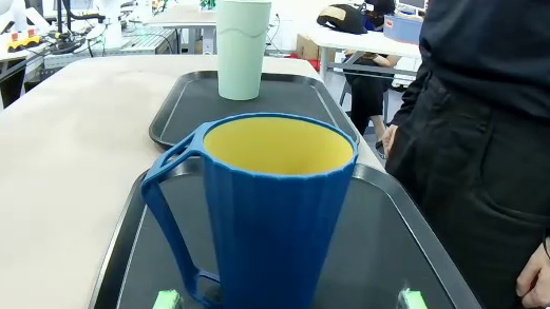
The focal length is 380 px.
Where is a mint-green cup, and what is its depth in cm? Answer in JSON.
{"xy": [243, 20], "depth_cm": 51.7}
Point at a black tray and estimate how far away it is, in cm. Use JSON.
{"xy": [193, 102], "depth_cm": 57.6}
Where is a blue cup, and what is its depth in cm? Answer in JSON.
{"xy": [291, 199], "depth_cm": 16.3}
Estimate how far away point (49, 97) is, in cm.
59.2
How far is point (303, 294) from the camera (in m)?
0.21
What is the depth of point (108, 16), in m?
1.52
